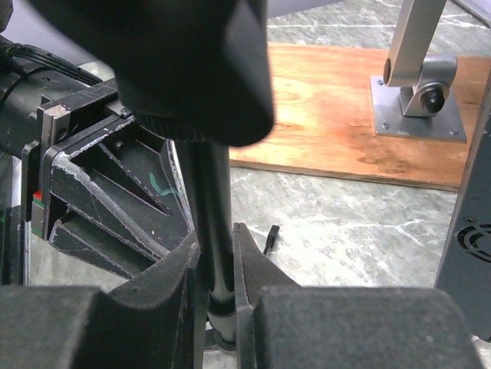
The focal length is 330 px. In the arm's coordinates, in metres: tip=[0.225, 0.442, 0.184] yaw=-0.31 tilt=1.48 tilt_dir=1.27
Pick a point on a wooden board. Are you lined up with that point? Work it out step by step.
Wooden board: pixel (324, 142)
Going straight down, the gripper lands at: (237, 319)
Offset right in the image ~ 0.100 m
Offset up in the image ~ 0.186 m
Image right, in the arm's axes = (cos(yaw), sin(yaw)) = (cos(-0.31), sin(-0.31)) = (0.952, -0.305)
Image up, in the arm's axes = (-sin(yaw), cos(yaw)) = (0.305, 0.952)
Move = offset right * image right + offset up * image up = 0.100 * (0.952, -0.305) + 0.186 * (0.305, 0.952) = (0.152, 0.147) m
Goal = tip + move = (0.225, 0.442) + (0.152, 0.147) = (0.377, 0.589) m
Length of the move = sqrt(0.152**2 + 0.147**2) = 0.211 m
Lined up (within 0.02 m)? 0.211 >= 0.02, so no
